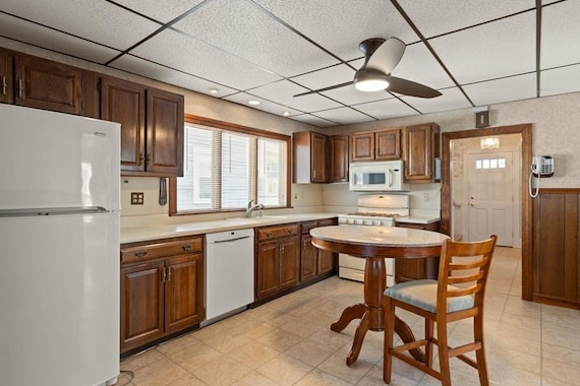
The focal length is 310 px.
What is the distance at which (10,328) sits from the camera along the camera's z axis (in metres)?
1.59

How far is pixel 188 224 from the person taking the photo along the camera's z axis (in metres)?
3.21

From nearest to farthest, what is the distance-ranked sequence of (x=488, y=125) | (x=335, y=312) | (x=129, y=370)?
(x=129, y=370)
(x=335, y=312)
(x=488, y=125)

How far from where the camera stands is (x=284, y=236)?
3734mm

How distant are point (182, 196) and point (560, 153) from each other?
13.9 feet

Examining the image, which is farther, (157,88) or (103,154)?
(157,88)

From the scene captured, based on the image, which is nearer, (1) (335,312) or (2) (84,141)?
(2) (84,141)

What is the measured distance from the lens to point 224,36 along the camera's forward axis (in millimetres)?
2179

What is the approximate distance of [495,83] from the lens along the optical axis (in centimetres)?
317

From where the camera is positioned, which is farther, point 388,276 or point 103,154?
point 388,276

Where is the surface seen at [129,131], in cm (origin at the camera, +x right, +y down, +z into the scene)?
(-135, -52, 258)

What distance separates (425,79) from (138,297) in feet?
10.6

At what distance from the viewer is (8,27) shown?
2034 mm

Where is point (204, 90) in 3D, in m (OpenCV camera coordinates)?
(-0.96, -1.13, 3.40)

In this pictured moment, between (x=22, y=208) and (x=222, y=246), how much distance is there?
1.63 m

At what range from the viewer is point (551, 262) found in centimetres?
355

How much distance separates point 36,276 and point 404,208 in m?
4.23

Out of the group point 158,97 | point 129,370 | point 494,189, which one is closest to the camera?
point 129,370

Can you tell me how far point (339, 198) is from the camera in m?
5.33

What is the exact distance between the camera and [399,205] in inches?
182

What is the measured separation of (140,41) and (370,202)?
147 inches

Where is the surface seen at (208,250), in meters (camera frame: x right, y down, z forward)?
(-0.76, 0.53, 2.88)

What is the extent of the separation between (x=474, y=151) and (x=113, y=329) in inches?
298
